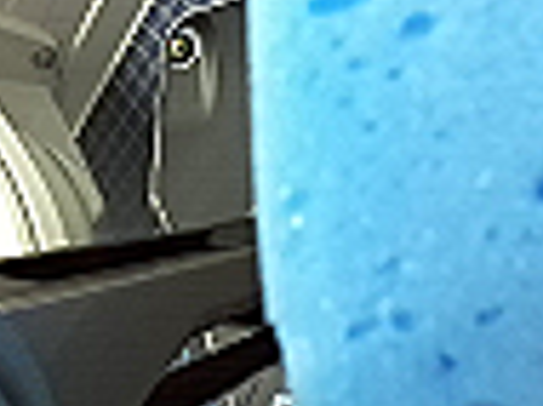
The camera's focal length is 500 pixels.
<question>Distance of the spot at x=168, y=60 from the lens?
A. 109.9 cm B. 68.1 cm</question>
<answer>B. 68.1 cm</answer>
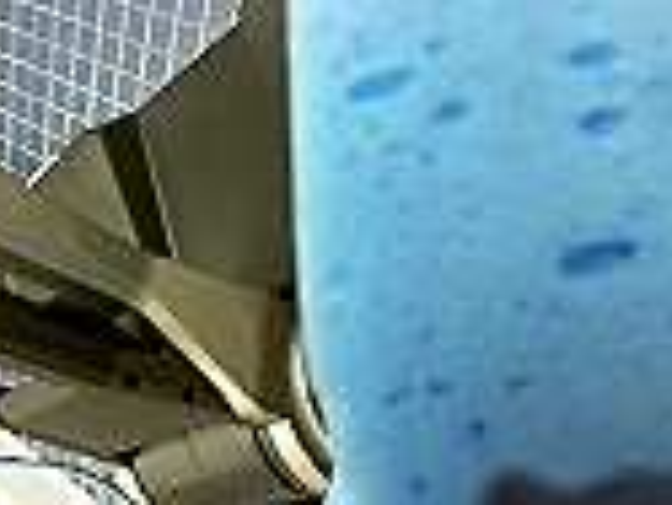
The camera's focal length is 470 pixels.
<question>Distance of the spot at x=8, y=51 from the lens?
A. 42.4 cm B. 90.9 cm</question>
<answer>B. 90.9 cm</answer>
